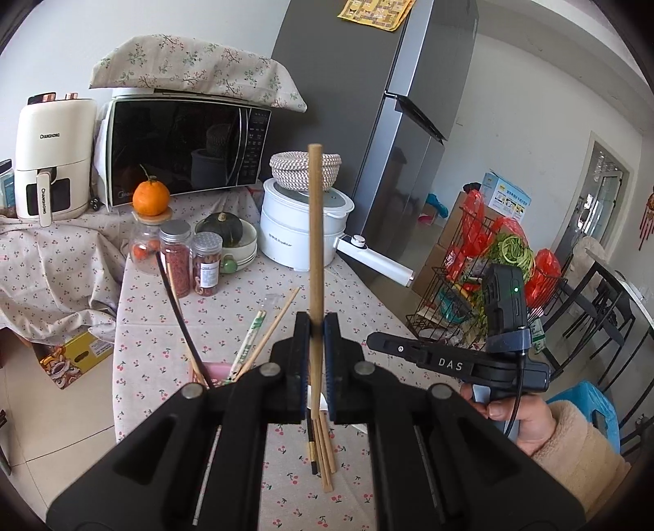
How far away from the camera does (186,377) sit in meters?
0.315

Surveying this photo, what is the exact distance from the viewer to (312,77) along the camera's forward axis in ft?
2.336

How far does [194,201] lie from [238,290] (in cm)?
32.0

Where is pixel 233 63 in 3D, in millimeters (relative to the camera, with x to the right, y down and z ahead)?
(-195, -458, 440)

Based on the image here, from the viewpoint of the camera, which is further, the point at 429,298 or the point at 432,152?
the point at 432,152

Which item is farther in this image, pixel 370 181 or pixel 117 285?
pixel 370 181

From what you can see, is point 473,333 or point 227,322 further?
point 473,333

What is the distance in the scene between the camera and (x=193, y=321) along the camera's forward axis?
409mm

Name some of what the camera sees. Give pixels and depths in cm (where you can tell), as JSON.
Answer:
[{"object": "single wooden chopstick", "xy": [316, 229]}, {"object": "microwave", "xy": [184, 151], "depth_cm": 51.1}]

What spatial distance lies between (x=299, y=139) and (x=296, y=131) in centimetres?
3.6

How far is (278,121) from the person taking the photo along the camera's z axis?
33.44 inches

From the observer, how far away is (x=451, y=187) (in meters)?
2.475

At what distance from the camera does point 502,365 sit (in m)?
0.134

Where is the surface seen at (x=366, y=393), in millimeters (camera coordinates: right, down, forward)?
(17, 45, 73)

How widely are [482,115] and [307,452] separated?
3.144 metres

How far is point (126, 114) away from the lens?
1.115ft

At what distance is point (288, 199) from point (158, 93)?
1.285 feet

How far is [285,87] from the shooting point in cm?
58.0
